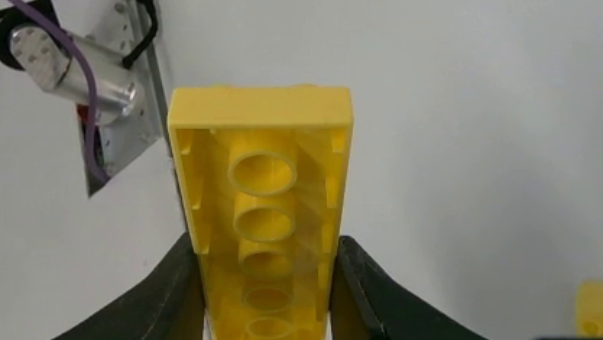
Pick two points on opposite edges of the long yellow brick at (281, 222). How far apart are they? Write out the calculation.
Actual size ≈ 3.1 cm
Edge pixels: (188, 222), (339, 222)
Size in the image = 339 - 188 = 151 px
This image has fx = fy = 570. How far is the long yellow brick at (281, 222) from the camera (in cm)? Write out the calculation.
Depth = focal length * actual size / size in the image = 570 * 3.1 / 151 = 11.7 cm
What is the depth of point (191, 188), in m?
0.109
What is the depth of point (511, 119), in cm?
34.6
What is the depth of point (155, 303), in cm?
9.7
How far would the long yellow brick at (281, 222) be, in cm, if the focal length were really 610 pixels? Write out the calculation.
Depth = focal length * actual size / size in the image = 610 * 3.1 / 151 = 12.5 cm
